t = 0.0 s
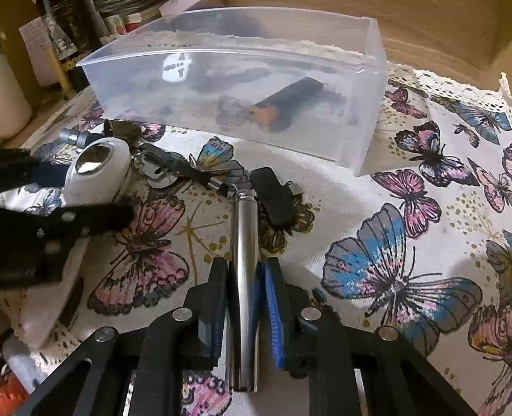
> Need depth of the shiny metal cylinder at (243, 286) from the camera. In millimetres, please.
108
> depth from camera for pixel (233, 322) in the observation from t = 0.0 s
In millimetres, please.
100
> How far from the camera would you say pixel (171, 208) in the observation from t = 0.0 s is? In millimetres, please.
152
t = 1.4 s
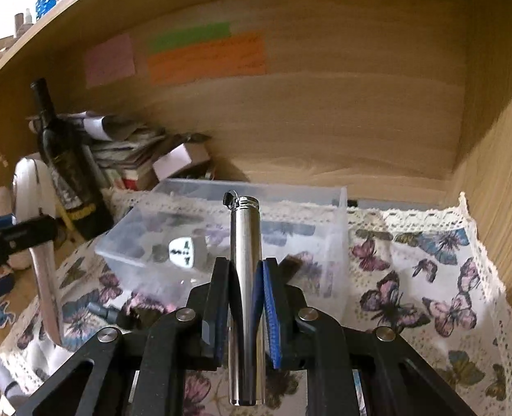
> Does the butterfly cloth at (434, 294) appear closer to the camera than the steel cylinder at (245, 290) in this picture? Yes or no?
no
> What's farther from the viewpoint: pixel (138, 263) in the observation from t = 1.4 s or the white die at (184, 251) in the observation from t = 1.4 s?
white die at (184, 251) in the observation from t = 1.4 s
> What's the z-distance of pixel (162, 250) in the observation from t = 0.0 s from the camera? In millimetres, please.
135
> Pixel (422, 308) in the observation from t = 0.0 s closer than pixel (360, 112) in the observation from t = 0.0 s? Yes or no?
yes
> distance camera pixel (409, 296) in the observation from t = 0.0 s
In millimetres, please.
109
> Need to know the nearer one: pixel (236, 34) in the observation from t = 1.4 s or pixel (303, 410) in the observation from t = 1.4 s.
pixel (303, 410) in the observation from t = 1.4 s
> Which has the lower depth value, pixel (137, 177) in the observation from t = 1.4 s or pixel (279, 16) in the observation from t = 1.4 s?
pixel (279, 16) in the observation from t = 1.4 s
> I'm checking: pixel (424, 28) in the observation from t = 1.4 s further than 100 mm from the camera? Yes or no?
yes
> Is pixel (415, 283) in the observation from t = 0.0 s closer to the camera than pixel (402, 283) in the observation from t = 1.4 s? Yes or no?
yes
